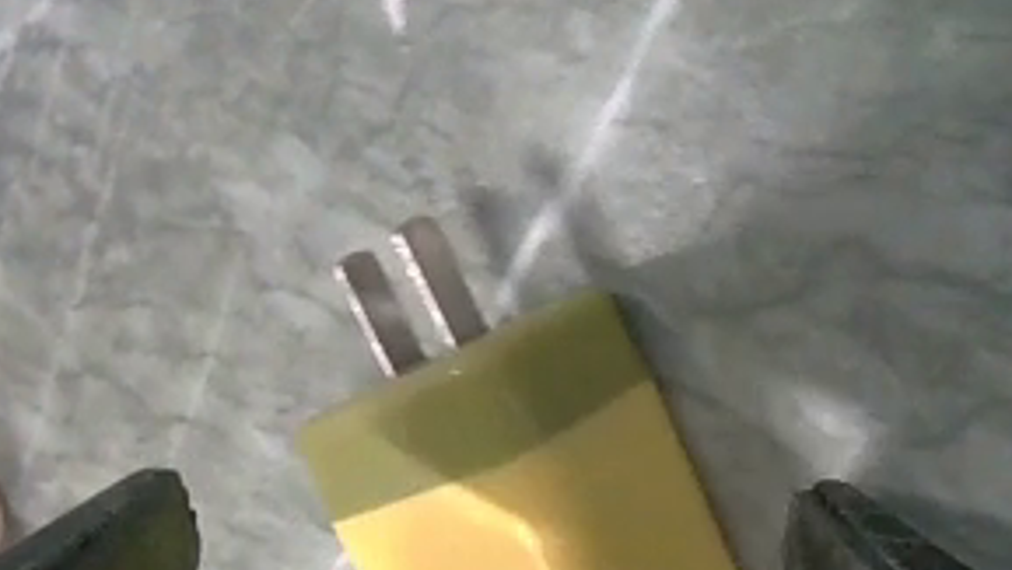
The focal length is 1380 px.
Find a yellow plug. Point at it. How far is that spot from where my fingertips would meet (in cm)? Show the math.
Where the fingertips would meet: at (515, 488), depth ~ 14.9 cm
Yellow plug: at (523, 519), depth ~ 14.8 cm
Forward = object depth - fingertip depth = 14.8 - 14.9 = -0.1 cm
Right of the fingertips ~ 0.1 cm
Down from the fingertips ~ 0.3 cm
Total distance = sqrt(forward**2 + right**2 + down**2) = sqrt((-0.1)**2 + 0.1**2 + 0.3**2) = 0.3 cm
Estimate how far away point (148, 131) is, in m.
0.22
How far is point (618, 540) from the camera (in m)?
0.15
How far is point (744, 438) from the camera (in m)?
0.16
